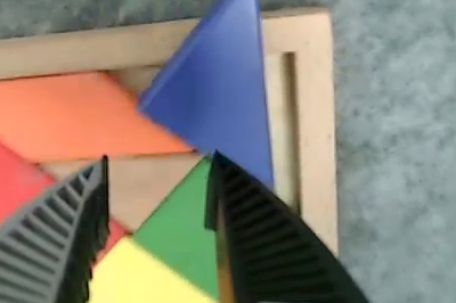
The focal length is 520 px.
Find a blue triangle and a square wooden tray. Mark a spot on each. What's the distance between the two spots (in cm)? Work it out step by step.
Blue triangle: at (214, 70), depth ≈ 13.1 cm
Square wooden tray: at (89, 41), depth ≈ 14.0 cm
Difference across the image ≈ 3.4 cm
Depth difference = 14.0 − 13.1 = 0.9 cm
Distance = √(difference across the image² + depth difference²) = √(3.4² + 0.9²) = 3.5 cm
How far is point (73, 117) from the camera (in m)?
0.15
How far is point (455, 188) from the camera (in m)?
0.15
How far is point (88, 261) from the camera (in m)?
0.10
